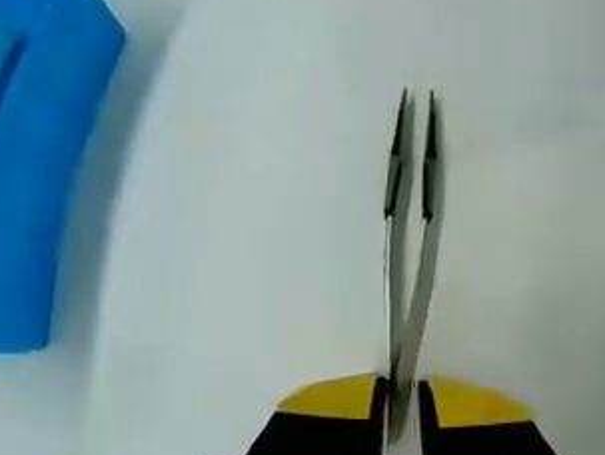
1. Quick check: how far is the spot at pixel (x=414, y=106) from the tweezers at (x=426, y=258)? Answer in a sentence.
From the spot at pixel (x=414, y=106) to the tweezers at (x=426, y=258) it is 2.2 in.
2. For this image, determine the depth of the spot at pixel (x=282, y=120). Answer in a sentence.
The scene depth at the spot at pixel (x=282, y=120) is 6.0 in.
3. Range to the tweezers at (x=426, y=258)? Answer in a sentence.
Looking through the camera, the tweezers at (x=426, y=258) are about 5.2 in away.
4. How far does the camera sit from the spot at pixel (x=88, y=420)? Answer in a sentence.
The distance between the lens and the spot at pixel (x=88, y=420) is 5.9 in.
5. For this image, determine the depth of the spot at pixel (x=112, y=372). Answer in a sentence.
Measured from the camera, the spot at pixel (x=112, y=372) is 5.9 in away.
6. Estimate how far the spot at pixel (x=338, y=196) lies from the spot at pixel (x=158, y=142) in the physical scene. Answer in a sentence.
The direct distance between the spot at pixel (x=158, y=142) and the spot at pixel (x=338, y=196) works out to 3.1 in.
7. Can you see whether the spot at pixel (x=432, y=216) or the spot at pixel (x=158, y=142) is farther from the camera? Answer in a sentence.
Between the spot at pixel (x=432, y=216) and the spot at pixel (x=158, y=142), the object deeper in the scene is the spot at pixel (x=158, y=142).
